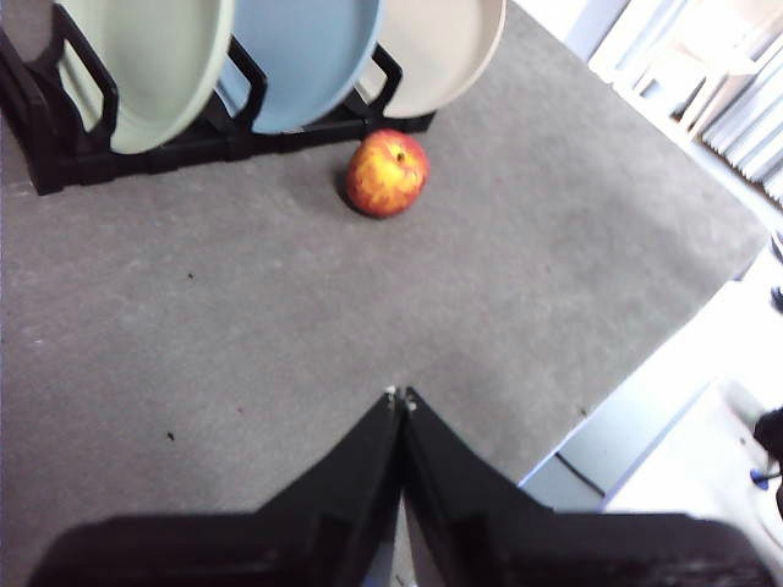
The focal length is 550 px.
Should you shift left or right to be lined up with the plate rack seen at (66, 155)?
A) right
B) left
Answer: B) left
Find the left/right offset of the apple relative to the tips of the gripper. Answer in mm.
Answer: left: 9 mm
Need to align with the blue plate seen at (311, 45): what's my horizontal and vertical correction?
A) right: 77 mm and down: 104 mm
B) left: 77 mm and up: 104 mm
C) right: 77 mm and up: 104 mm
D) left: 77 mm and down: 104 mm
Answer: B) left: 77 mm and up: 104 mm
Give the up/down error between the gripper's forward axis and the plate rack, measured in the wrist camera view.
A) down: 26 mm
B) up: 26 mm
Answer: B) up: 26 mm
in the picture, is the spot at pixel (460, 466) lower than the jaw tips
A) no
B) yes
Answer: B) yes
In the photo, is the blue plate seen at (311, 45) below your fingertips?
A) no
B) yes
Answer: A) no
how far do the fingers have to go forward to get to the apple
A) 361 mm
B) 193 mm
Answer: A) 361 mm
